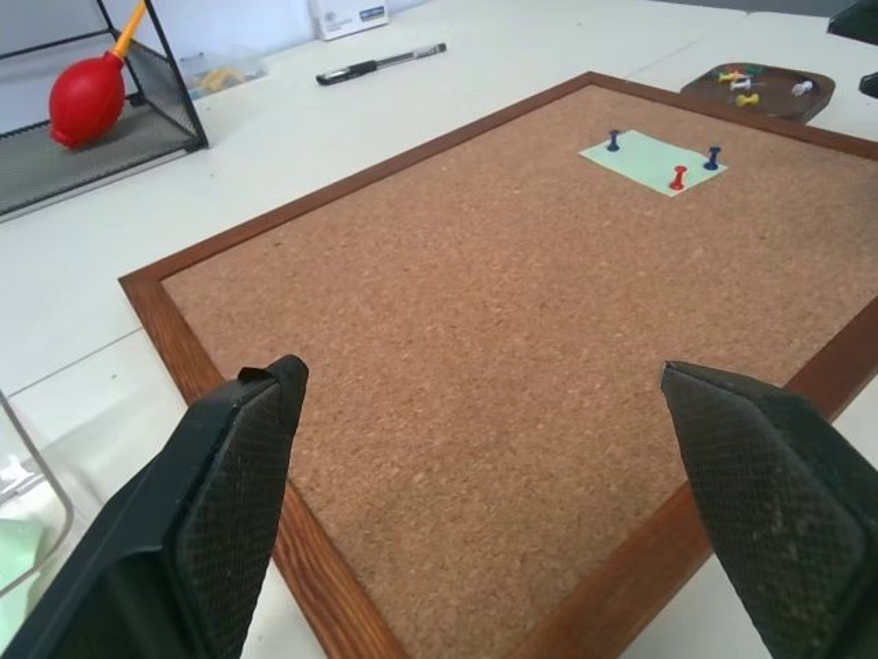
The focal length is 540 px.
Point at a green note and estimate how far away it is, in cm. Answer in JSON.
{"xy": [645, 158], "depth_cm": 33.1}
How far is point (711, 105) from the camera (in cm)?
37.6
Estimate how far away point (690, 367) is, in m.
0.099
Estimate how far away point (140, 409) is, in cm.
22.9
